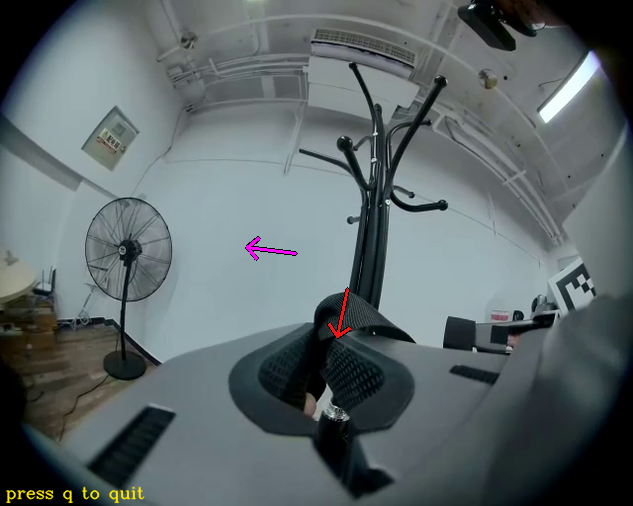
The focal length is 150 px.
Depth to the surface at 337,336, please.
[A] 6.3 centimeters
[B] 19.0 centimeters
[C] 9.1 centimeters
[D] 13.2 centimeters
[C] 9.1 centimeters
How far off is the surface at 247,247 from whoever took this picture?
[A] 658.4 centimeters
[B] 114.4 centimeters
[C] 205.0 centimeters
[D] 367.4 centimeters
[B] 114.4 centimeters
